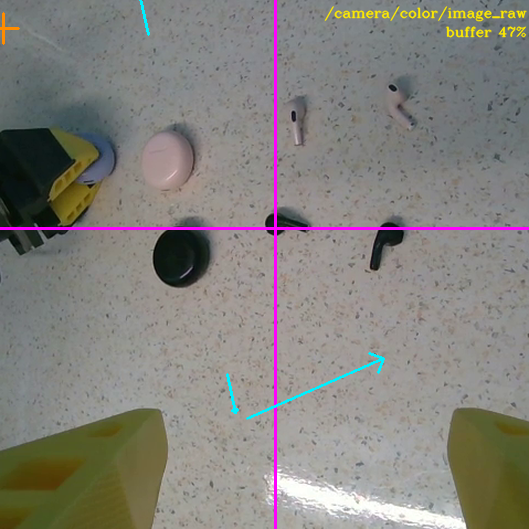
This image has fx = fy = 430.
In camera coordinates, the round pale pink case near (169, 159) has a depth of 34.8 centimeters.
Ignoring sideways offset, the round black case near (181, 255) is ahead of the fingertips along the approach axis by 23.7 centimeters.
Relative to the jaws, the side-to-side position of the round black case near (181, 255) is 9.4 centimeters left.
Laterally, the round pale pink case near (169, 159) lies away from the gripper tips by 10.8 centimeters left.
